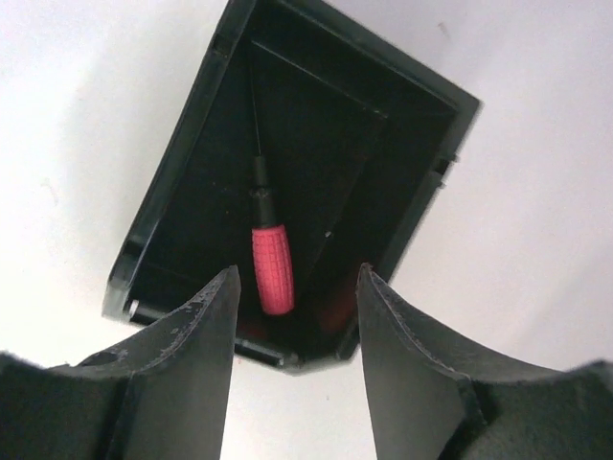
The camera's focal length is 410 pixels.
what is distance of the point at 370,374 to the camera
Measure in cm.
11.7 centimeters, roughly.
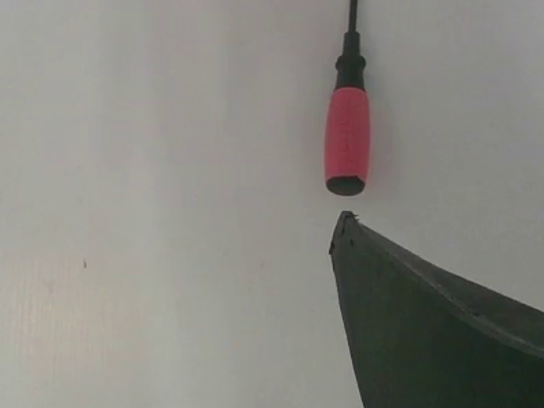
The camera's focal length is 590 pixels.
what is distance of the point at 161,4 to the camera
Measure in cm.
37.3 centimeters, roughly.
